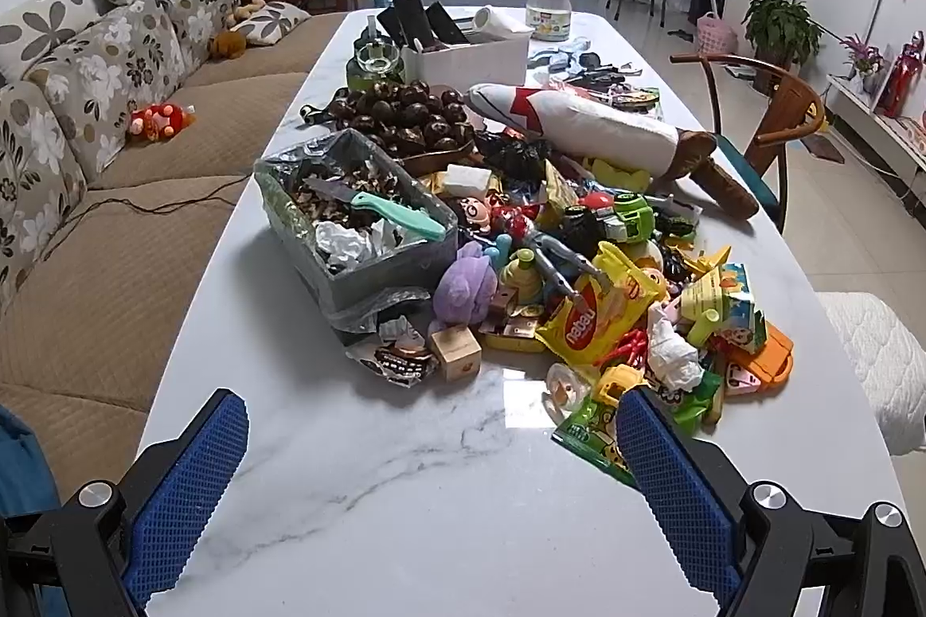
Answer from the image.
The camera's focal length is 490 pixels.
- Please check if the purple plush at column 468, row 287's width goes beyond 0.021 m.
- Yep.
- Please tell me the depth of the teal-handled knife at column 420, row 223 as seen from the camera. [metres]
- 0.448 m.
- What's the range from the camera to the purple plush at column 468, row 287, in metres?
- 0.437 m.
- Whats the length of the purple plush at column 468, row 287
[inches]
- 2.9 in.
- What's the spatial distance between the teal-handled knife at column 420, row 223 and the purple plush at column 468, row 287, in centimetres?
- 7.4 cm.
